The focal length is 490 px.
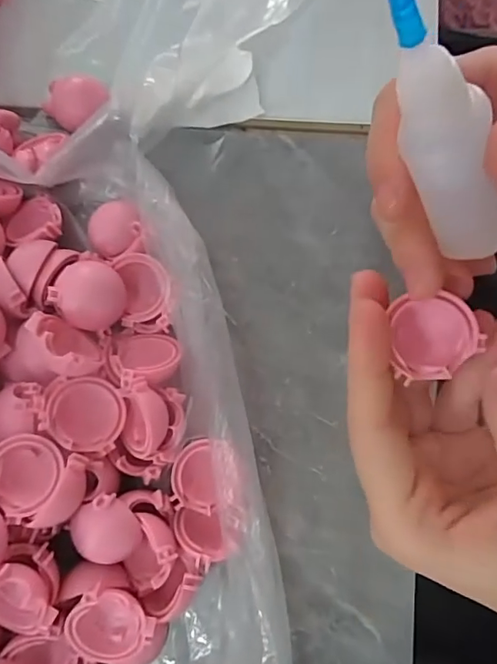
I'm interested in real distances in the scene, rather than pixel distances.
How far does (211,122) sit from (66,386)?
152 mm

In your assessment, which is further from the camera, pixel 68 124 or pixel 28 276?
pixel 68 124

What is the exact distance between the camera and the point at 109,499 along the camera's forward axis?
0.189 meters

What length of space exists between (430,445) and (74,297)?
151mm

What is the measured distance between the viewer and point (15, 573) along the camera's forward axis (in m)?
0.173

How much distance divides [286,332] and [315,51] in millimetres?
156

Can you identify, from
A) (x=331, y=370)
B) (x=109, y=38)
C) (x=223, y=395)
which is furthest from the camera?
(x=109, y=38)

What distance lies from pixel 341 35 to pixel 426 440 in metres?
0.222

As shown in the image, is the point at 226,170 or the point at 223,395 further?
the point at 226,170

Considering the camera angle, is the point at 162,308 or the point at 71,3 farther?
the point at 71,3

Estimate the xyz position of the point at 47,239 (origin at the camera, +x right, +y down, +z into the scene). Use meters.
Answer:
(-0.091, -0.042, 0.221)

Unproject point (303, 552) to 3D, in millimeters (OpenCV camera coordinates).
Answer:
(24, 96, 212)

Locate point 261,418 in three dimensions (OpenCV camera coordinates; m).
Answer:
(0.006, 0.040, 0.224)

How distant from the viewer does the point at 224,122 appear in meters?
0.253

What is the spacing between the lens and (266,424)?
22.4 centimetres

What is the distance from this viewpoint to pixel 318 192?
9.61 inches

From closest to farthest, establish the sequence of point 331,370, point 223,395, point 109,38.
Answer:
point 223,395 → point 331,370 → point 109,38

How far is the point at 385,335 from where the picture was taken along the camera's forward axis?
0.157 m

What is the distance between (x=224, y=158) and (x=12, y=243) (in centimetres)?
11.0

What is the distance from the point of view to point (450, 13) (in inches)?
29.61

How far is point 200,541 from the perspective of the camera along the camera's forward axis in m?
0.202

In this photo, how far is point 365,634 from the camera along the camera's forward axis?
0.206 metres

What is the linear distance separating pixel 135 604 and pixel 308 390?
112 mm
